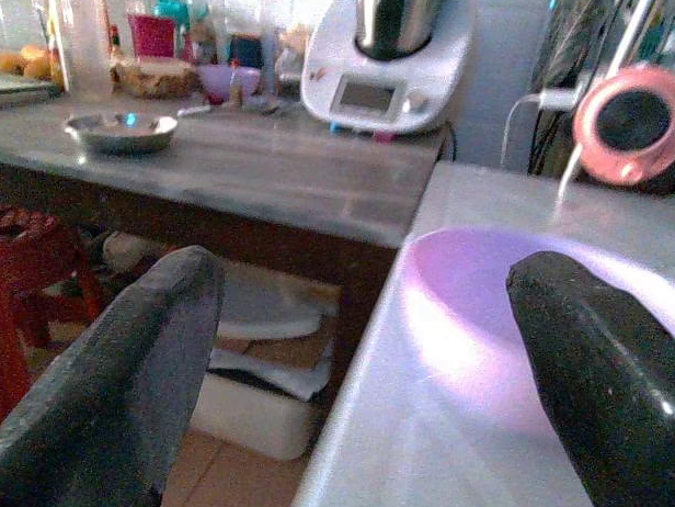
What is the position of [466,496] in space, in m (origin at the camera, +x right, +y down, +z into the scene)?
(0.048, 0.090, 0.165)

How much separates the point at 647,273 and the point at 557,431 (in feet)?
0.557

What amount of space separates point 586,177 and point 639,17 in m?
0.206

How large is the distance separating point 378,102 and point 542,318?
2.376 ft

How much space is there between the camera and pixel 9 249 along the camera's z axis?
803 millimetres

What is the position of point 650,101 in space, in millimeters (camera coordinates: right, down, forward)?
(400, -194, 561)

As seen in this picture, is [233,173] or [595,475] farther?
[233,173]

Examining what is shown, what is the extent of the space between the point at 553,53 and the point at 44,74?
0.977 meters

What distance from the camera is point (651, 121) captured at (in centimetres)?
56.9

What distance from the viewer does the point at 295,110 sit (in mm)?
890

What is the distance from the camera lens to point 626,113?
1.888ft

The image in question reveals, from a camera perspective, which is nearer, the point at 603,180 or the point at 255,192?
the point at 255,192

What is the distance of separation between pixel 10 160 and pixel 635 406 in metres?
0.642

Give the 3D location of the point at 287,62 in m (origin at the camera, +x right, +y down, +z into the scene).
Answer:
(-0.111, -0.425, 0.972)

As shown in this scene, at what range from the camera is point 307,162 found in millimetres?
597

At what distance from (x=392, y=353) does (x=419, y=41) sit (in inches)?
26.51

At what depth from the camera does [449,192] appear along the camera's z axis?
1.723 ft

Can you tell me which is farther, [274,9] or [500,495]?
[274,9]

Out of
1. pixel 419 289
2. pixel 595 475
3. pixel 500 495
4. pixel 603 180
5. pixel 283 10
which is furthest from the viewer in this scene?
pixel 283 10

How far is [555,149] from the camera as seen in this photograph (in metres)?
0.780

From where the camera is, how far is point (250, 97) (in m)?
0.927

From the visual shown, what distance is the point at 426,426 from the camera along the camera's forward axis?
0.634 ft

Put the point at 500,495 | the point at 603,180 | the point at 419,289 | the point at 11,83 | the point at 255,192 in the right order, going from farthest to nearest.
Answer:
the point at 11,83 > the point at 603,180 > the point at 255,192 > the point at 419,289 > the point at 500,495
